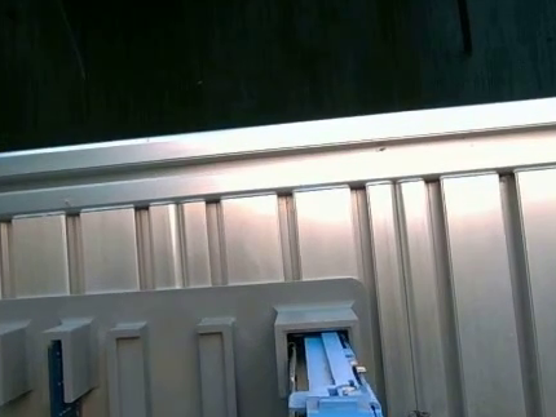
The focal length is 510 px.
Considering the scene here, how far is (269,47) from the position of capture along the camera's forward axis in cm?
104.0

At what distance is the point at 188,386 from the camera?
0.263m

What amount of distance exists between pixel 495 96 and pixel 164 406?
3.141 feet

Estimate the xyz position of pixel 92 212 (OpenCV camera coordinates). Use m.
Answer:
(-0.100, 0.002, 0.274)

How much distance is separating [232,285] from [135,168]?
81 mm

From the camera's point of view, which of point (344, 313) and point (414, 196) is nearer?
point (344, 313)

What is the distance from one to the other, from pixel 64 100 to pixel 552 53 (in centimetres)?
100.5

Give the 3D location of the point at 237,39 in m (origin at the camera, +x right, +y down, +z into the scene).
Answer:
(-0.084, -0.348, 1.045)

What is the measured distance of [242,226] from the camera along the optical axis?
273 millimetres

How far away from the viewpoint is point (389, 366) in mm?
271

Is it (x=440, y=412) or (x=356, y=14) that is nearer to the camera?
(x=440, y=412)

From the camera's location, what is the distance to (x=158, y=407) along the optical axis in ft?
0.865

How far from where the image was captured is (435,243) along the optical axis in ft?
0.893

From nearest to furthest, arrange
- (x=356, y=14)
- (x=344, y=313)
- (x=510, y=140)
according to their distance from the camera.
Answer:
1. (x=344, y=313)
2. (x=510, y=140)
3. (x=356, y=14)

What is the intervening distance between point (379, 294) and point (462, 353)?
0.175ft

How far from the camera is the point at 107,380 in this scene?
0.264 metres

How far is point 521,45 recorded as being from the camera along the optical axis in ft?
3.323

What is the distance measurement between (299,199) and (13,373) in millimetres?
169

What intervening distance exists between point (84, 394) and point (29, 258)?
78 mm

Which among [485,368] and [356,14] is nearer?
[485,368]

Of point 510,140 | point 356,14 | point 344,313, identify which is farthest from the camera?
point 356,14

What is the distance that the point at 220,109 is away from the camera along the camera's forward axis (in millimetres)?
1046

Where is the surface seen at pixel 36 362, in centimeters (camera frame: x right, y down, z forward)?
(-12.5, 8.0, 26.4)
